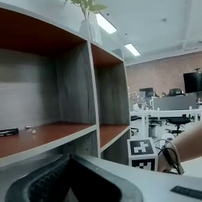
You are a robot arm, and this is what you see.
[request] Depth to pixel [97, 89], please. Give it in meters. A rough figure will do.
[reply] Somewhere near 0.53 m.
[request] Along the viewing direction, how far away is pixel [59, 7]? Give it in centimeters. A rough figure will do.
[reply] Pixel [59, 7] sits about 36 cm away.
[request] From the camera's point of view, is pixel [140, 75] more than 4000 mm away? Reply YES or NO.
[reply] YES
